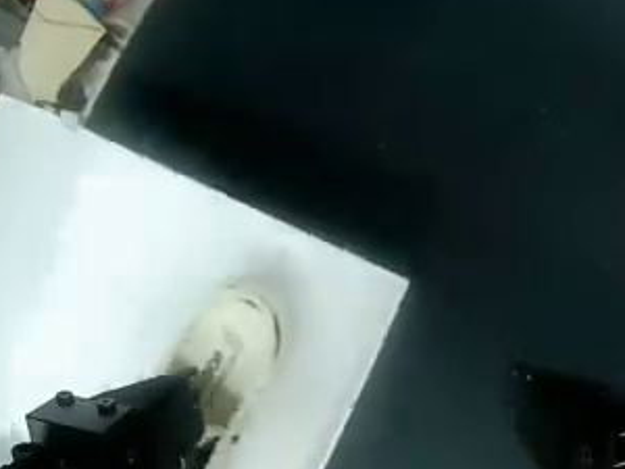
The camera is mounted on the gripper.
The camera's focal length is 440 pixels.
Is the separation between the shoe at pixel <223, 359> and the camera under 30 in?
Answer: yep
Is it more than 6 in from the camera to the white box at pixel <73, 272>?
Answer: yep
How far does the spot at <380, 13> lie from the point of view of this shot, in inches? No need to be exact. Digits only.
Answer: 14
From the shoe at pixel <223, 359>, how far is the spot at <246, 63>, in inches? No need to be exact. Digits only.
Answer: 10
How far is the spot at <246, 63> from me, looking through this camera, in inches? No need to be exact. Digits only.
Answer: 14
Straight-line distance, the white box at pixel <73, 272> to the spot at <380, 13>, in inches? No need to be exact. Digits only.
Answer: 14
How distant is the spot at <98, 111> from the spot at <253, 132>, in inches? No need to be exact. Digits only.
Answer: 6
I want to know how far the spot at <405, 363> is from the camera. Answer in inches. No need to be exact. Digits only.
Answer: 13
